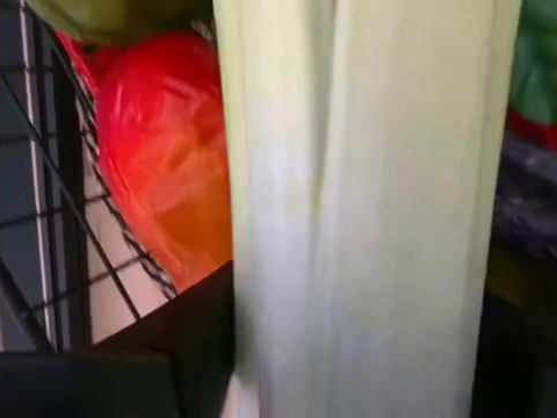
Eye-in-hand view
From the surface at (174,226) to the surface at (474,383) it is eight centimetres.
From the surface at (386,271) to the surface at (310,340) it is two centimetres.
From the surface at (484,127) to the surface at (315,226) it is three centimetres.
